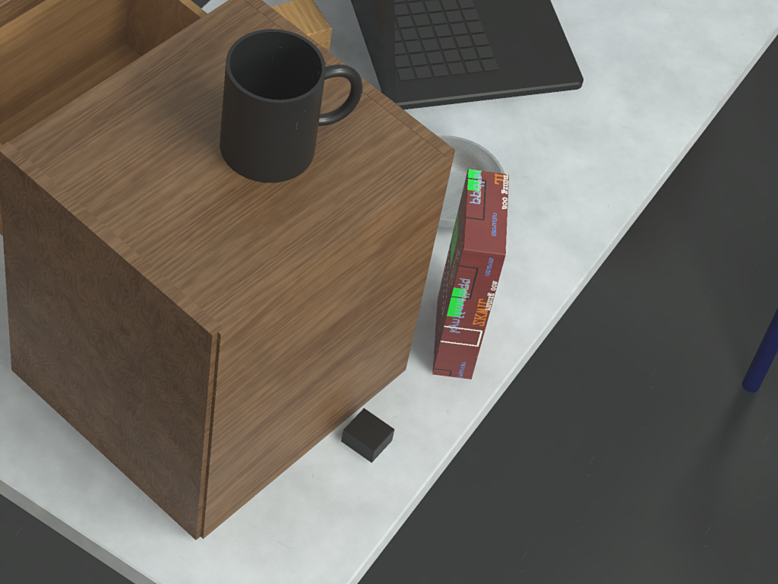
[request] is the box located at column 471, row 273 further away than 100 cm from cam
Return a boolean.
[reply] true
[request] Find the depth of the mug located at column 277, row 125. In centimetres, please. Just the number.
[reply] 150
[request] What's the distance to the block located at column 368, row 435 from the camera position, in centimetres? Just the number.
[reply] 177
[request] Roughly how far is the block located at column 368, row 435 from the mug located at column 277, row 125 in the actual scene, in centimetres? Just the number.
[reply] 38
[request] Pixel column 704, row 414 vs pixel column 453, row 180: how much deeper into the scene is the first, in centimetres? Just the number.
[reply] 94
